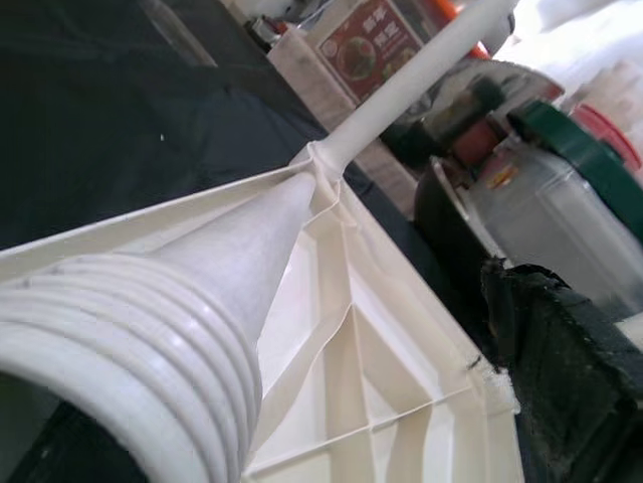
Q1. which is deeper the surface at (519, 148) or the surface at (186, 451)
A1. The surface at (519, 148)

Q2. how far between the surface at (149, 408) and the surface at (186, 451)
Measure in cm.
A2. About 0.9 cm

Q3. Measure how much further back the surface at (261, 150) is relative to the surface at (149, 408). Measure in cm.
A3. About 36.0 cm

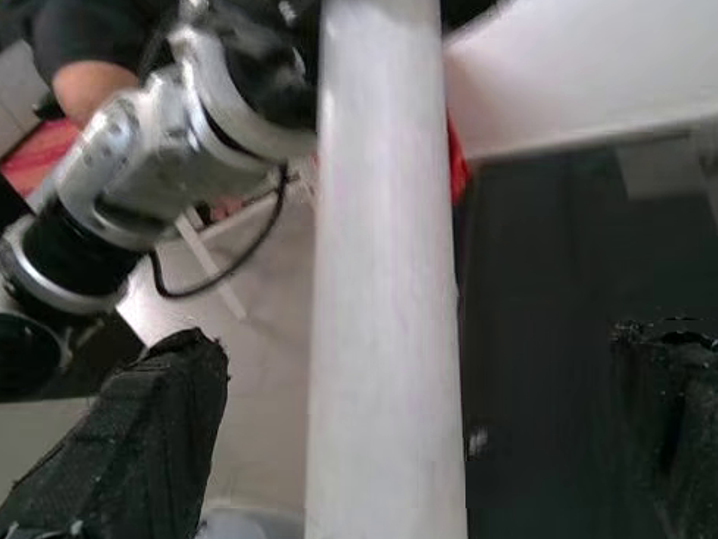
Q4. which is deeper the surface at (151, 376) or the leg at (382, 326)
A4. The leg at (382, 326)

Q5. how far between the surface at (386, 378) and the leg at (382, 326)
Measure in cm.
A5. About 1.1 cm

Q6. Measure how much further back the surface at (31, 347) is relative to the surface at (266, 50). Measure in cm.
A6. About 9.8 cm

